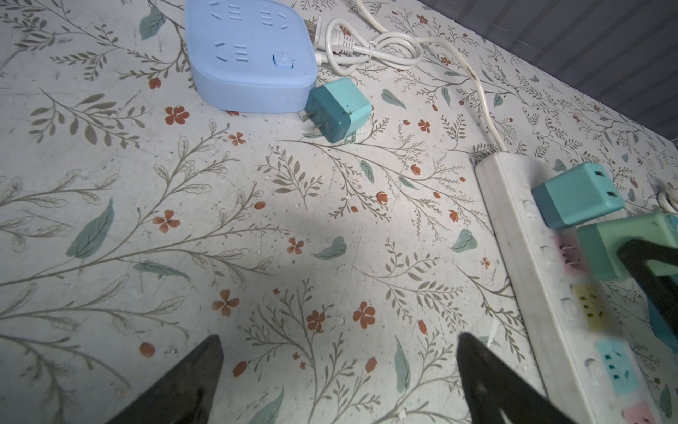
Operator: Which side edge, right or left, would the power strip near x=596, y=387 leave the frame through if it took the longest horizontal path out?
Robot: left
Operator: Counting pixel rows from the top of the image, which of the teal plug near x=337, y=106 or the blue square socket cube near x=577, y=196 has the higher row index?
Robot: the blue square socket cube
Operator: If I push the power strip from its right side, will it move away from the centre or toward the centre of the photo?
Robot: toward the centre
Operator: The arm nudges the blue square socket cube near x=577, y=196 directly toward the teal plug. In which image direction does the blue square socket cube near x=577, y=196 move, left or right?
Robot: left
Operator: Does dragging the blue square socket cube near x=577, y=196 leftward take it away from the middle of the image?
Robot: no
